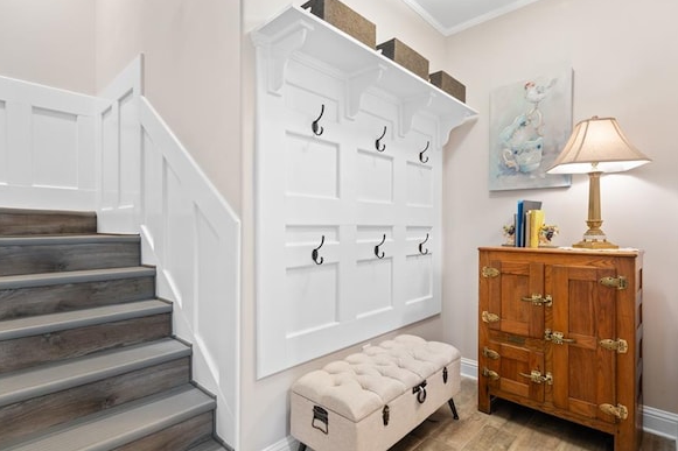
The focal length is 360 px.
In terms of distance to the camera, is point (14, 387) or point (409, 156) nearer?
point (14, 387)

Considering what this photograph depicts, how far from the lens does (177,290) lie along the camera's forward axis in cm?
188

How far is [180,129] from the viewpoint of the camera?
1871mm

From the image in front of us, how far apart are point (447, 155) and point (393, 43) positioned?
46.1 inches

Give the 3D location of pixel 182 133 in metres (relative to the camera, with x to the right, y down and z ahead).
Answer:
(-0.81, -0.48, 1.85)

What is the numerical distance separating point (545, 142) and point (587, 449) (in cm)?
179

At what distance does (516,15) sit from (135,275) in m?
3.04

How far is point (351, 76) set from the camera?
198cm

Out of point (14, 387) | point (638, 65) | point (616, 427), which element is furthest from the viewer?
point (638, 65)

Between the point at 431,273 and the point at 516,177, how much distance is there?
0.90 meters

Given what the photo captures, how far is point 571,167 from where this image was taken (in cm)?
209

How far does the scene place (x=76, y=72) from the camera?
279 centimetres

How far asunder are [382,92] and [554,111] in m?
1.15

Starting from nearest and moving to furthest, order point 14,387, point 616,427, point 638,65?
1. point 14,387
2. point 616,427
3. point 638,65

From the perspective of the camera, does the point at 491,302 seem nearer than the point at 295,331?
No

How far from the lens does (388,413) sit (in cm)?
158

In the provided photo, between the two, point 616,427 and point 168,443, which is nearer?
point 168,443

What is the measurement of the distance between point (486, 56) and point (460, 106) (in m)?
0.52

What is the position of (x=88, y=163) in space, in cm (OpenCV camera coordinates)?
(-198, -49, 280)

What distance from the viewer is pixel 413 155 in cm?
259

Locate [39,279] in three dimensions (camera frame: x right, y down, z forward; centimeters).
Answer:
(-142, 26, 167)

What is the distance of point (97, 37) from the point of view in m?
2.89

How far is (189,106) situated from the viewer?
5.96ft
